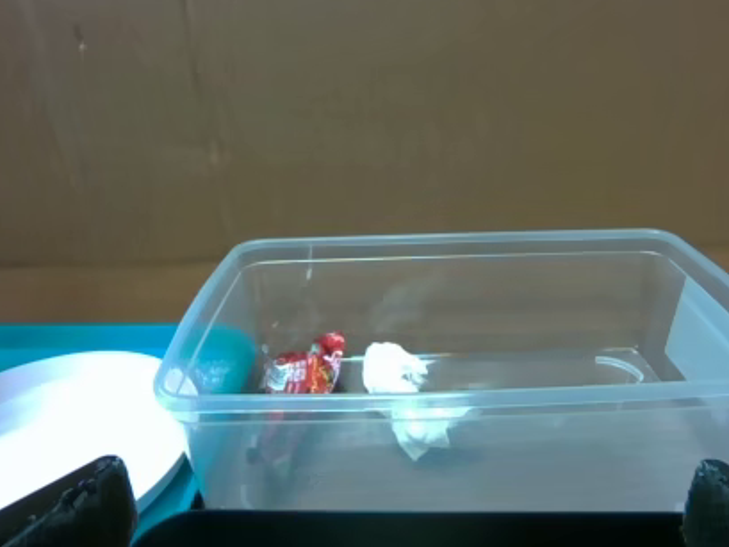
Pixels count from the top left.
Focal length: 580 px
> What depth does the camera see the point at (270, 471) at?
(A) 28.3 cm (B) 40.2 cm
A
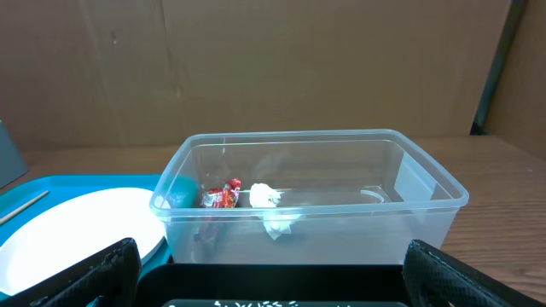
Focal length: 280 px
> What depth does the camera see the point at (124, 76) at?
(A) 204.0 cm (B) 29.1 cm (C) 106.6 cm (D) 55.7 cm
D
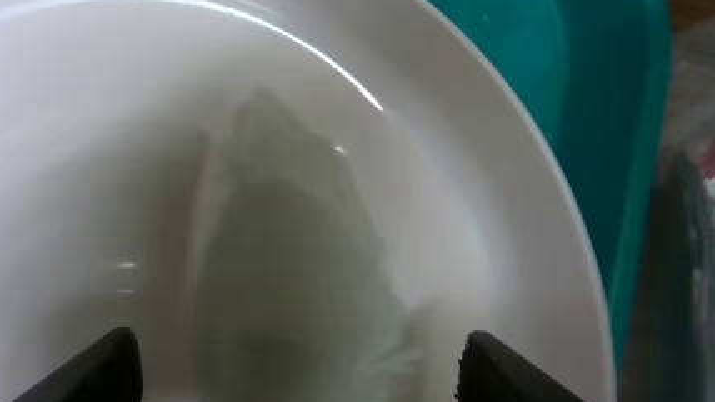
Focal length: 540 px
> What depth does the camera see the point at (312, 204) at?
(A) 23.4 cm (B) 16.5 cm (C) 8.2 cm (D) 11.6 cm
D
